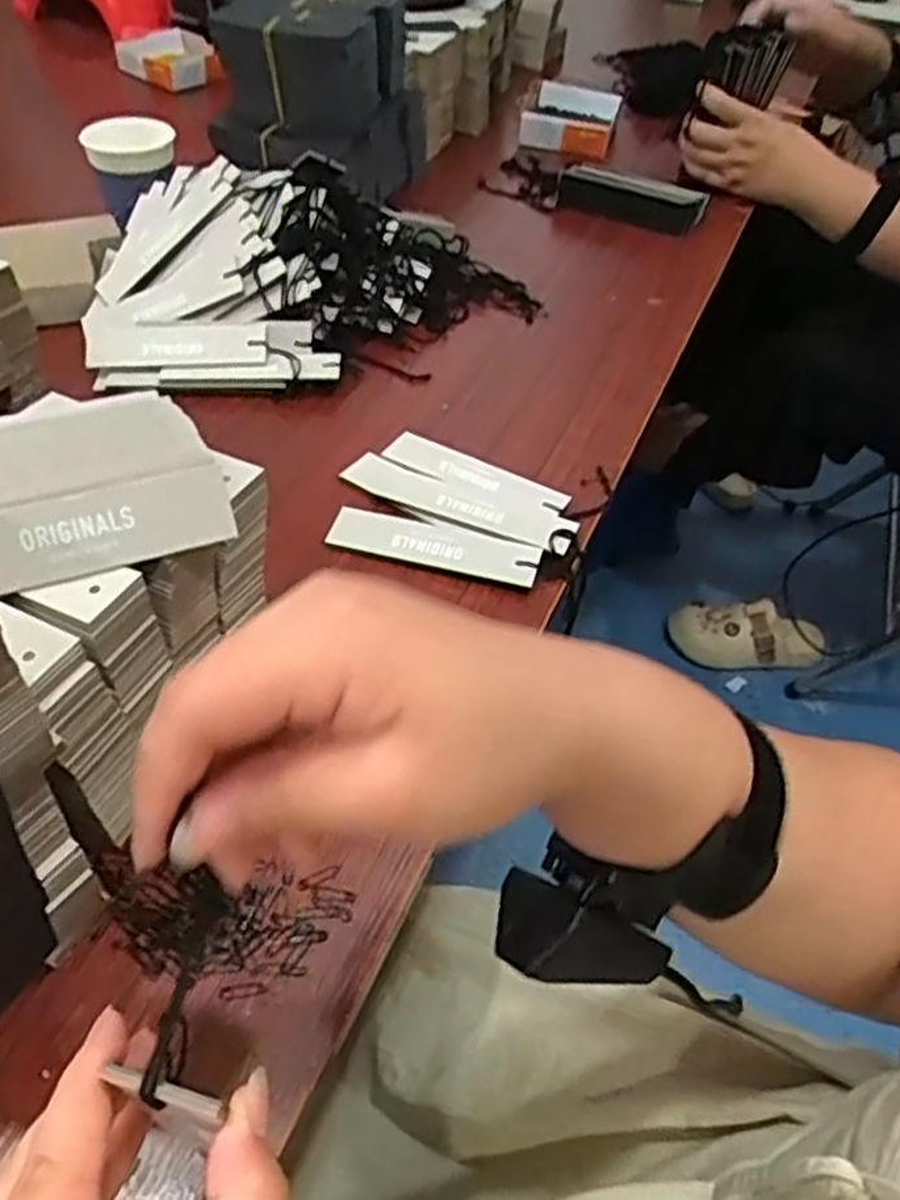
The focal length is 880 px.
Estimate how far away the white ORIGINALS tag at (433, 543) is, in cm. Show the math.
Endpoints: (332, 523), (538, 568)
Physical span ≈ 12.6 cm
Span in the image = √((538 - 332)² + (568 - 523)²) = 211 px
Depth = focal length · physical span / span in the image = 880 · 12.6 / 211 = 52.5 cm
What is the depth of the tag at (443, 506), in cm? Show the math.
Endpoints: (351, 463), (565, 532)
Physical span ≈ 14.2 cm
Span in the image = √((565 - 351)² + (532 - 463)²) = 225 px
Depth = focal length · physical span / span in the image = 880 · 14.2 / 225 = 55.5 cm
